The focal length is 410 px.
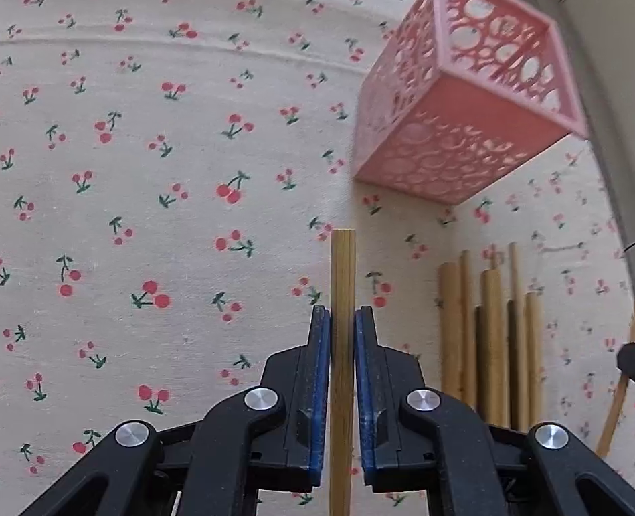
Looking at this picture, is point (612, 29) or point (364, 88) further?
point (612, 29)

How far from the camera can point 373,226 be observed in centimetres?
21.5

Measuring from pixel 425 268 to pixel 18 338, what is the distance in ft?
0.68

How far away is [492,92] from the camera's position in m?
0.13

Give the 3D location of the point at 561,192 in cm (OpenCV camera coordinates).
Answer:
(18.5, -4.7, 27.2)

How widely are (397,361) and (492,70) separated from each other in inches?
7.47

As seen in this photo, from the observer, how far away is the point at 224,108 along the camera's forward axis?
0.21 meters

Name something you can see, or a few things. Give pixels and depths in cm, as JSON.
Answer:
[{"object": "pink perforated basket", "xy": [452, 103], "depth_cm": 14.5}, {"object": "cherry-print tablecloth", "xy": [77, 183], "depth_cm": 17.4}]

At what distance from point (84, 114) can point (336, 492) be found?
0.677 feet

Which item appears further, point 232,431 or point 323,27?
point 323,27

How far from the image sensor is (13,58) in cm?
17.3

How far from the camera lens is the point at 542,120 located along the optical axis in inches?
5.58

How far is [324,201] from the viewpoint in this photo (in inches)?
8.31

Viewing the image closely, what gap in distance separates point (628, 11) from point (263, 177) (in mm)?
892

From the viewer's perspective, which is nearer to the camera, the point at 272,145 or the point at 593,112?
the point at 272,145

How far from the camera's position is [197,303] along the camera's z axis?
7.06 inches

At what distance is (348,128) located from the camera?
0.745ft

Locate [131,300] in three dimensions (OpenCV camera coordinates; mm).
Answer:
(-82, 20, 170)
